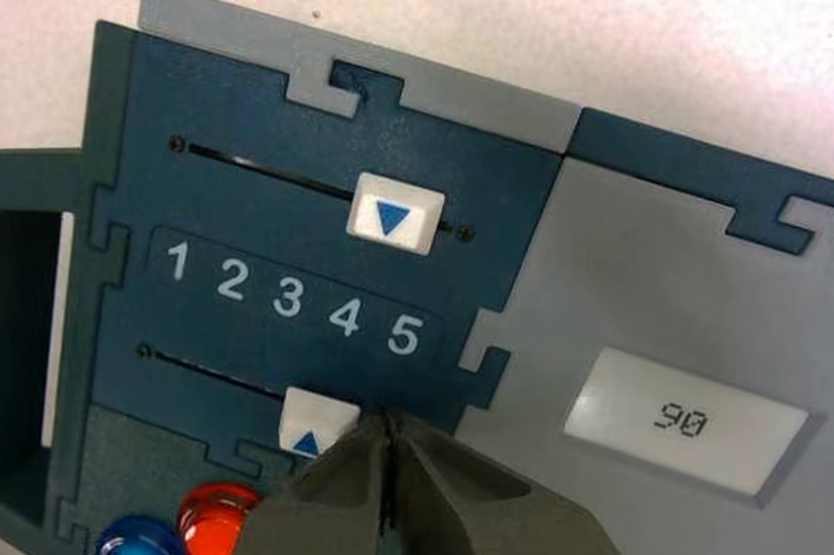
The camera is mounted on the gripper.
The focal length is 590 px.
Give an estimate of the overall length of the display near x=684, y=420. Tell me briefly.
Best guess, 0.049 metres.

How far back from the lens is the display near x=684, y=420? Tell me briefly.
It's about 0.139 metres away.

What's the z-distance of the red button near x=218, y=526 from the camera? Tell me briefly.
It's about 0.164 metres away.

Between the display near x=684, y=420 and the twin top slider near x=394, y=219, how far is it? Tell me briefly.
Approximately 0.086 metres.

